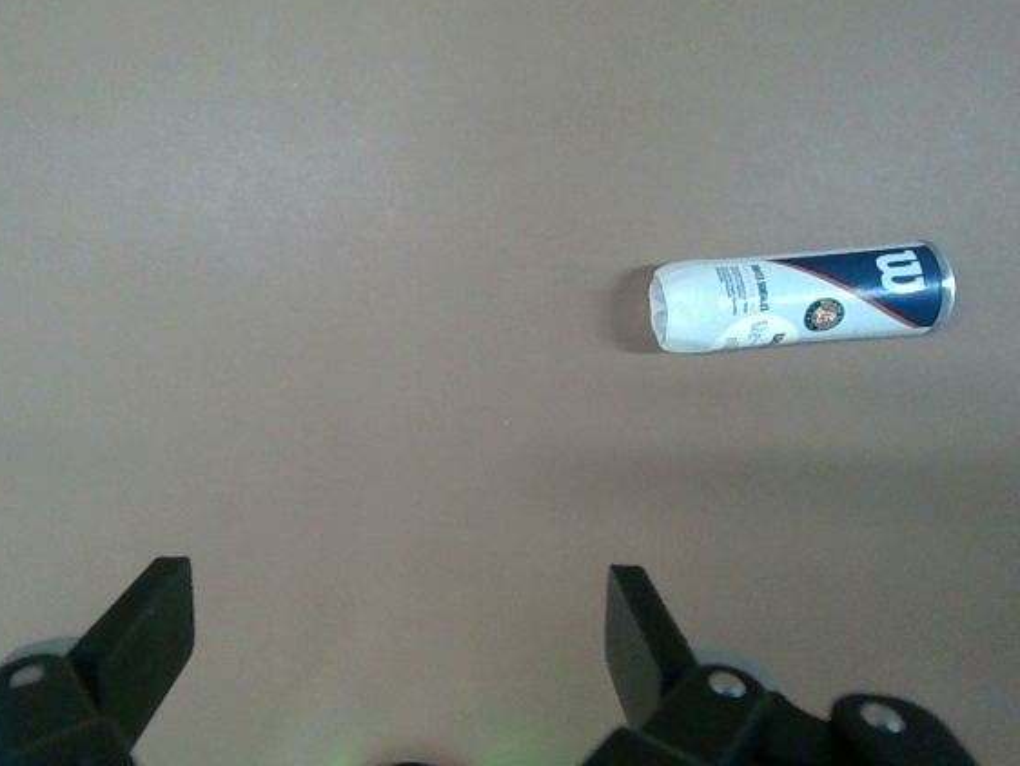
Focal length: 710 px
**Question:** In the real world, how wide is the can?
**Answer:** 7.0 centimeters

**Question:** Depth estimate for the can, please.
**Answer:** 53.4 centimeters

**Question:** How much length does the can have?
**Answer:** 22.6 centimeters

